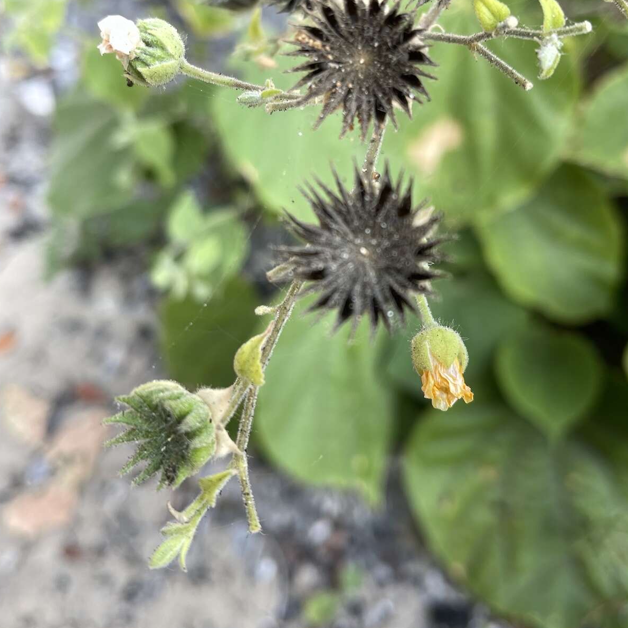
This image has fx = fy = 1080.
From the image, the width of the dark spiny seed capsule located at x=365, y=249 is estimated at 2.3 centimeters.
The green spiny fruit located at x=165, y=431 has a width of 1.6 centimeters.
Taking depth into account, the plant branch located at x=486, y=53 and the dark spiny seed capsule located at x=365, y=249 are 3.3 centimeters apart.
